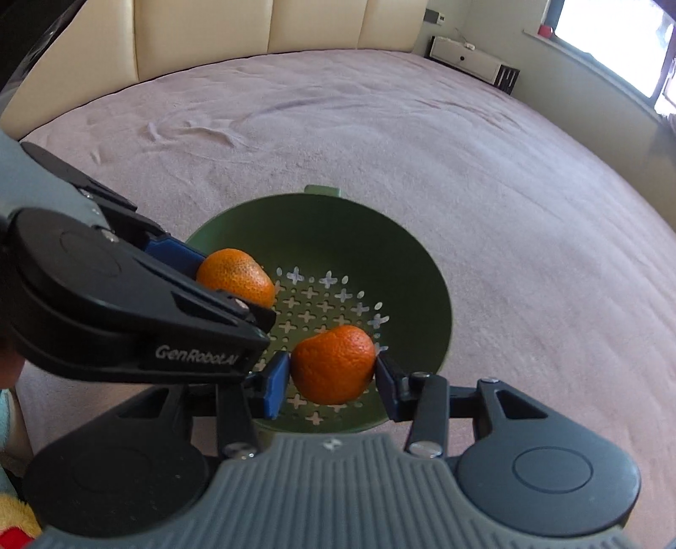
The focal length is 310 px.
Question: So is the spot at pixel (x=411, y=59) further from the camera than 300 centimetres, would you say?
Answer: no

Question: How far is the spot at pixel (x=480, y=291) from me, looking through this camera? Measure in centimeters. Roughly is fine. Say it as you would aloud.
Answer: thirty-three centimetres

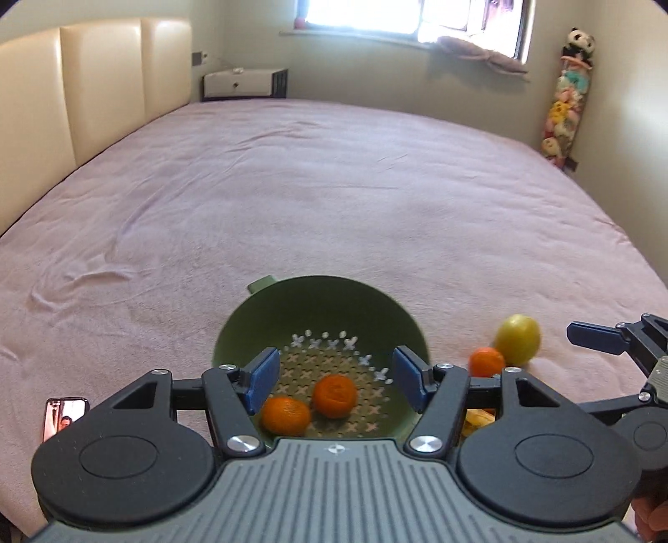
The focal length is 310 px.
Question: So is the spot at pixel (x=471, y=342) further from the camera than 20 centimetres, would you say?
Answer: yes

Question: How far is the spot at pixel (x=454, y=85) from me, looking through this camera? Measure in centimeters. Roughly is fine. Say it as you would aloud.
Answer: one hundred eighty-five centimetres

